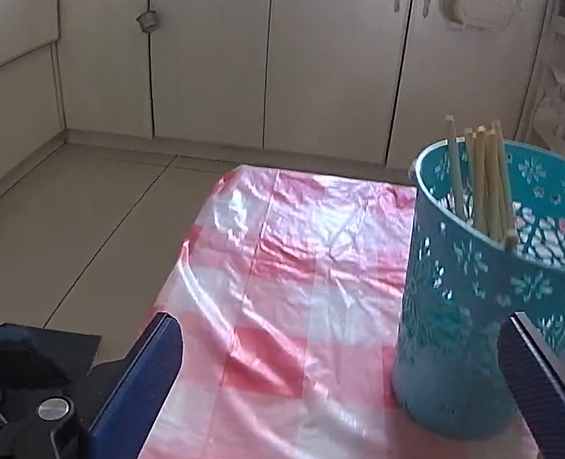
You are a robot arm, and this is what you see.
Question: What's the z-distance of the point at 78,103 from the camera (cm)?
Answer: 135.3

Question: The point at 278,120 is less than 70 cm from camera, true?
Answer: no

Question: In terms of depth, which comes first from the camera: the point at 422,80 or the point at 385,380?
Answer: point at 385,380

